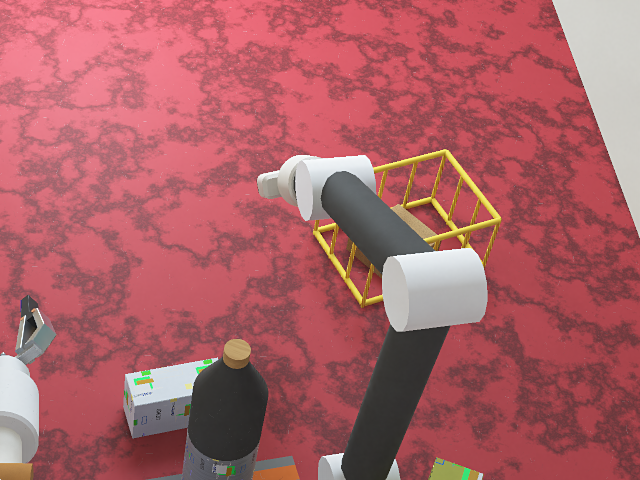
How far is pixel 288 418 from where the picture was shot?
176.5 cm

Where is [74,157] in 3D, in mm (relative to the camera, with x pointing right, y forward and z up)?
(-390, 2052, 131)

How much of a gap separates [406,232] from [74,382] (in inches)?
24.39

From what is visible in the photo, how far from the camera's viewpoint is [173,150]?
6.877 ft

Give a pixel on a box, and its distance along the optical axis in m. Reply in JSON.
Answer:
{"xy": [160, 398], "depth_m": 1.668}

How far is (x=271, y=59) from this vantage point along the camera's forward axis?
2293 millimetres

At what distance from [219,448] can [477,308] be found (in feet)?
1.334

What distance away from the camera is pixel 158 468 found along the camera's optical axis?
5.515 feet

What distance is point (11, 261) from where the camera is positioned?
1885 mm

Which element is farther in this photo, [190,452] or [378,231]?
[190,452]

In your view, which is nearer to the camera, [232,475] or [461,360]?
[232,475]

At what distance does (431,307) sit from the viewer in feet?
4.050

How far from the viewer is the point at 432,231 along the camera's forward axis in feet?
6.585

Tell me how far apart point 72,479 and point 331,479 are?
349 mm

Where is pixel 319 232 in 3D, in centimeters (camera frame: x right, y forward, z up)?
(-0.1, 200.5, 1.2)

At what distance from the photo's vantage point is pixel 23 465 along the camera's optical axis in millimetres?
1124

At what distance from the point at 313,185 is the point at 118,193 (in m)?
0.547
